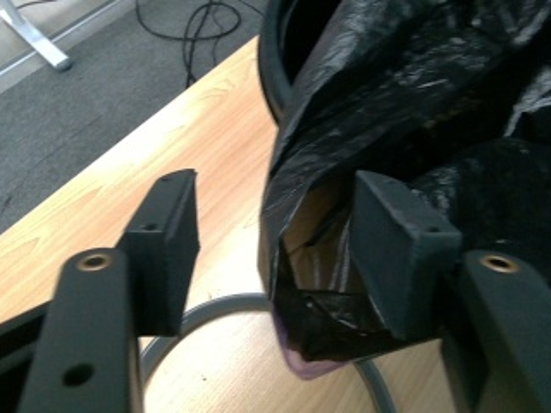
### What's the range from the camera to the spot at [159, 357]?
[a] 62 inches
[b] 7 inches
[c] 30 inches
[d] 14 inches
d

### Report the depth value at the spot at [117, 181].
[a] 18 inches
[b] 10 inches
a

### Please report the distance between the lens and the spot at [162, 219].
[a] 18 inches
[b] 3 inches
[c] 10 inches
[d] 6 inches
b

### How far is the spot at [255, 295] located from the spot at [162, 219]?
[a] 19 inches
[b] 27 inches
[c] 13 inches
c

### Which is further into the scene, the spot at [255, 295] or the spot at [191, 45]?
[a] the spot at [255, 295]
[b] the spot at [191, 45]
b

